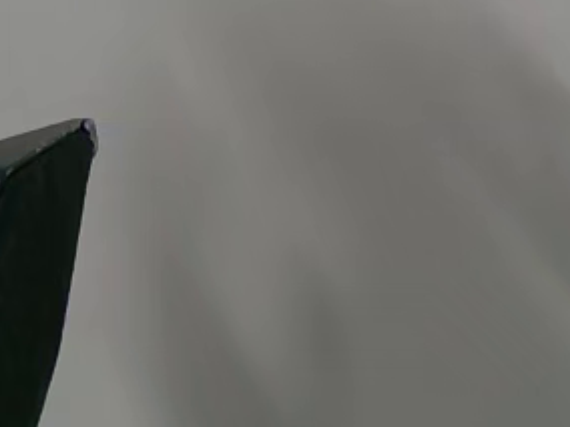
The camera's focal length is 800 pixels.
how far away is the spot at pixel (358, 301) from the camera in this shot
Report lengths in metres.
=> 0.151
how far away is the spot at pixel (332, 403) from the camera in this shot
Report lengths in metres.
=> 0.147
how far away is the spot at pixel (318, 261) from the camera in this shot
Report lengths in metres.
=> 0.155
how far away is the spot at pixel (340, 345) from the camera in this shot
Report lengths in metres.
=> 0.150
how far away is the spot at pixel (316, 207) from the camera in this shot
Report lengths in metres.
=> 0.158
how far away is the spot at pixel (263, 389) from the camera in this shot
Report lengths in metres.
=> 0.150
